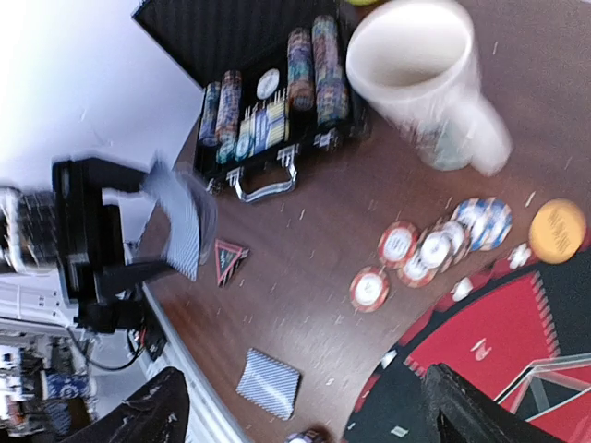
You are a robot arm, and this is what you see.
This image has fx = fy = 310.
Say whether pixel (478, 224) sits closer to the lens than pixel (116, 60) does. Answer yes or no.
yes
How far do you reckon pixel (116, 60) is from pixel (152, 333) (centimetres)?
Somewhere around 53.2 cm.
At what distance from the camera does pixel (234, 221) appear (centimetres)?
Close to 44.9 cm.
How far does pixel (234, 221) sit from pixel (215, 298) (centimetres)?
Somewhere around 11.6 cm.
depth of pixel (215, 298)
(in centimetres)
It's 43.8 cm away.
